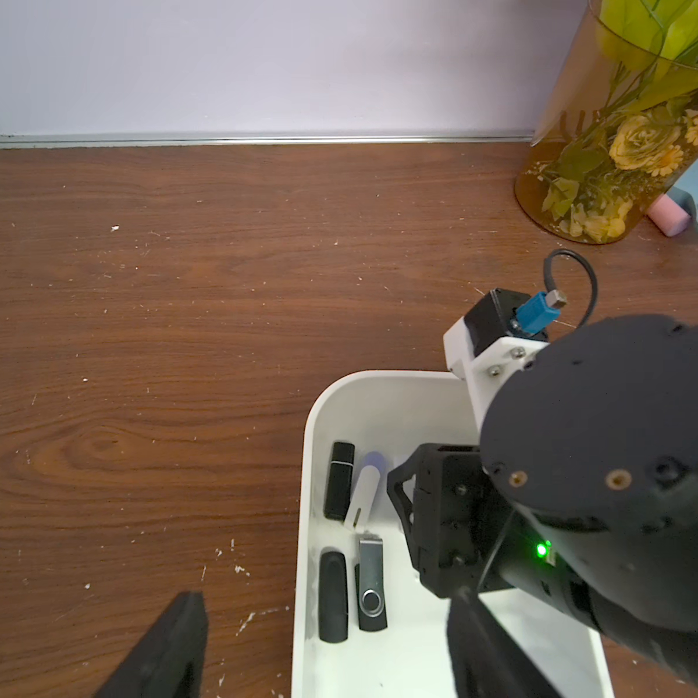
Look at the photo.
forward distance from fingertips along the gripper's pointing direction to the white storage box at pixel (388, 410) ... 20.3 cm
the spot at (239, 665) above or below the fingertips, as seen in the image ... below
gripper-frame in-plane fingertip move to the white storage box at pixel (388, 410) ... right by 4.8 cm, down by 8.1 cm
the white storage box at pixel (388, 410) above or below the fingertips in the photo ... above
